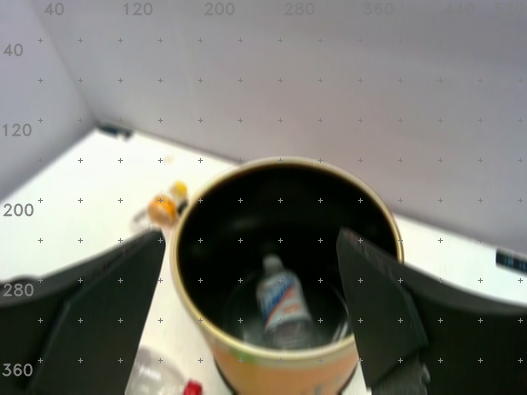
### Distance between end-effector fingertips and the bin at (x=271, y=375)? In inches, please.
The gap is 7.3 in.

